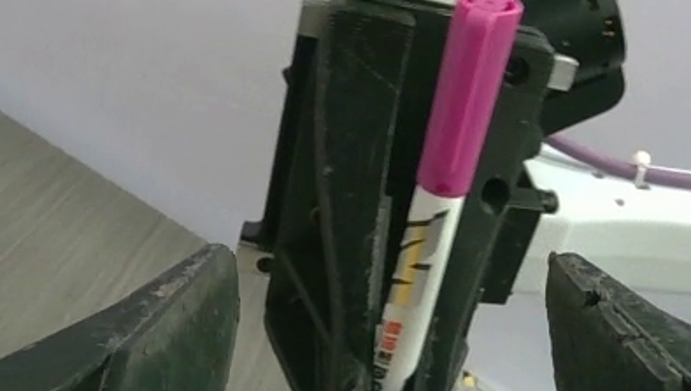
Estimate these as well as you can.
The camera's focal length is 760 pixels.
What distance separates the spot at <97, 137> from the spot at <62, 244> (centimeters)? about 14.6 centimeters
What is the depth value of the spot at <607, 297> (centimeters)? about 10.8 centimeters
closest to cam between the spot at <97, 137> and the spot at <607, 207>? the spot at <607, 207>
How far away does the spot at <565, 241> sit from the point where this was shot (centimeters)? about 33.9 centimeters
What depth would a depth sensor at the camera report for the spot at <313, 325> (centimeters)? about 22.0 centimeters
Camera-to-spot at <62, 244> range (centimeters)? about 68.8 centimeters
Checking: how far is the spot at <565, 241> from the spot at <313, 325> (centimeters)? about 16.2 centimeters
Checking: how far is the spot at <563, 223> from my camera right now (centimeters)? about 33.3 centimeters
